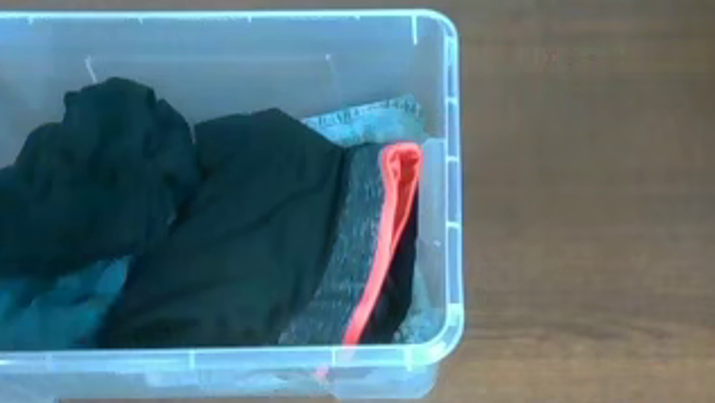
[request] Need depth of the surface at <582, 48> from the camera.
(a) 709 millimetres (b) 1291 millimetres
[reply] (a) 709 millimetres
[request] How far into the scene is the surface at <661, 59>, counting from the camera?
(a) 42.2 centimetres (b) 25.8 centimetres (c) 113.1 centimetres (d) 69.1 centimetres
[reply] (d) 69.1 centimetres
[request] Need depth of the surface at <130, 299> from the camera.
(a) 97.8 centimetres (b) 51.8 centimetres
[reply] (b) 51.8 centimetres
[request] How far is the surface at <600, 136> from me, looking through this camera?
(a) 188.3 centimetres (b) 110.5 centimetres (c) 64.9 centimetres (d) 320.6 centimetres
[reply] (c) 64.9 centimetres
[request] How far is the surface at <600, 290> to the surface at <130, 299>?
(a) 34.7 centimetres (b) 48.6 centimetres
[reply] (a) 34.7 centimetres
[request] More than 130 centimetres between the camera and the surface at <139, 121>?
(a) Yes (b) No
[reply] (b) No
